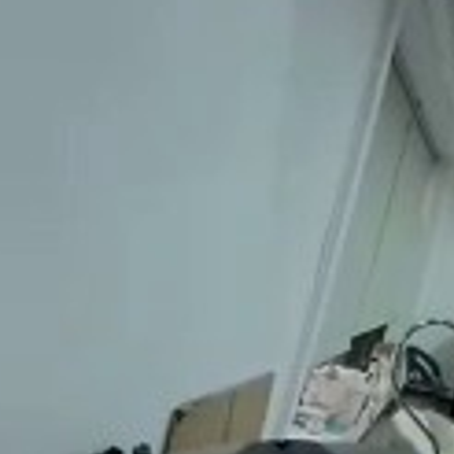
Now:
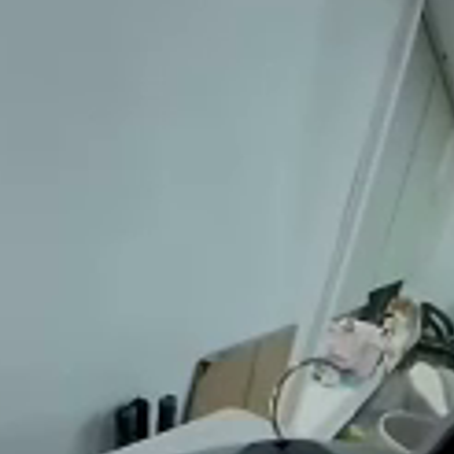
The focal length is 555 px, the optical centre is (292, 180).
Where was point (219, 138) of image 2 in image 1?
[188, 193]
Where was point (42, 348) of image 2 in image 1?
[17, 397]
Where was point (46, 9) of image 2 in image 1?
[17, 79]
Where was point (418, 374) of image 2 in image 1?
[403, 419]
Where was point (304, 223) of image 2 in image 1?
[278, 271]
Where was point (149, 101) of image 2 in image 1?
[118, 161]
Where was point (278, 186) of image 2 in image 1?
[250, 236]
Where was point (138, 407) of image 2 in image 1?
out of view
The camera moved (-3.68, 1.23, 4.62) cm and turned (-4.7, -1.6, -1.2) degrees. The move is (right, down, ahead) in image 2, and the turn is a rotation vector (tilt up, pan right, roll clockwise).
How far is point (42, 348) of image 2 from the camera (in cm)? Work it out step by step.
In image 1: (17, 397)
Lens distortion: too large to triangulate
Estimated depth ≈ 71.9 cm
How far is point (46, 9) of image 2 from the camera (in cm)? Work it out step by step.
In image 1: (17, 79)
Lens distortion: too large to triangulate
Estimated depth ≈ 58.5 cm
